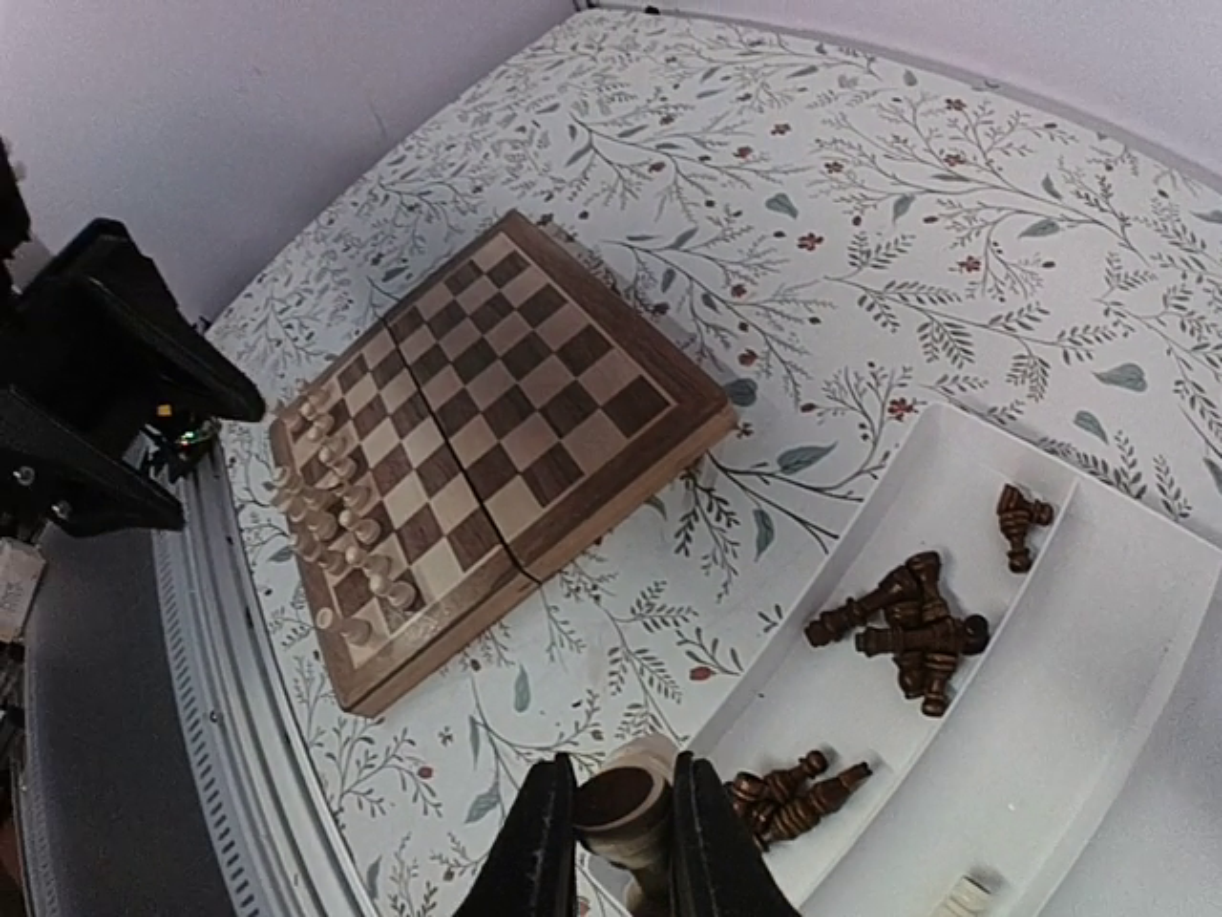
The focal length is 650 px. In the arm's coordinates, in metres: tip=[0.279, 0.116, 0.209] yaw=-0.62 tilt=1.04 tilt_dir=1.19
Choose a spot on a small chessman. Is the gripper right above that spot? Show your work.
Small chessman: at (774, 803)
Spot straight below the gripper: (622, 788)
Offset right in the image ≈ -0.007 m, ignoring height (the point only appears right of the landing spot because of the viewpoint)
Offset up in the image ≈ -0.002 m
Image right, in the arm's axes = (cos(yaw), sin(yaw)) = (cos(-0.62), sin(-0.62)) = (0.814, -0.581)
Image up, in the arm's axes = (-sin(yaw), cos(yaw)) = (0.581, 0.814)
Move = offset right × image right + offset up × image up = -0.007 × (0.814, -0.581) + (-0.002) × (0.581, 0.814) = (-0.007, 0.002) m
New position = tip + move = (0.279, 0.116) + (-0.007, 0.002) = (0.272, 0.118) m
Length of the move = √((-0.007)² + 0.002²) = 0.007 m
Lined up (within 0.02 m)? 0.007 < 0.02, so yes
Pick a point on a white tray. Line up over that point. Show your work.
White tray: at (995, 791)
Spot straight below the gripper: (622, 788)
Offset right in the image ≈ 0.088 m
Offset up in the image ≈ -0.013 m
Image right, in the arm's axes = (cos(yaw), sin(yaw)) = (cos(-0.62), sin(-0.62)) = (0.814, -0.581)
Image up, in the arm's axes = (-sin(yaw), cos(yaw)) = (0.581, 0.814)
Move = offset right × image right + offset up × image up = 0.088 × (0.814, -0.581) + (-0.013) × (0.581, 0.814) = (0.064, -0.062) m
New position = tip + move = (0.279, 0.116) + (0.064, -0.062) = (0.343, 0.054) m
Length of the move = √(0.064² + (-0.062)²) = 0.089 m
Lined up before the move (within 0.02 m)? 0.089 ≥ 0.02, so no
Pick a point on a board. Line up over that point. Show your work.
Board: at (510, 411)
Spot straight below the gripper: (622, 788)
Offset right in the image ≈ -0.140 m
Offset up in the image ≈ 0.228 m
Image right, in the arm's axes = (cos(yaw), sin(yaw)) = (cos(-0.62), sin(-0.62)) = (0.814, -0.581)
Image up, in the arm's axes = (-sin(yaw), cos(yaw)) = (0.581, 0.814)
Move = offset right × image right + offset up × image up = -0.140 × (0.814, -0.581) + 0.228 × (0.581, 0.814) = (0.019, 0.267) m
New position = tip + move = (0.279, 0.116) + (0.019, 0.267) = (0.298, 0.383) m
Length of the move = √(0.019² + 0.267²) = 0.268 m
Lined up before the move (within 0.02 m)? 0.268 ≥ 0.02, so no
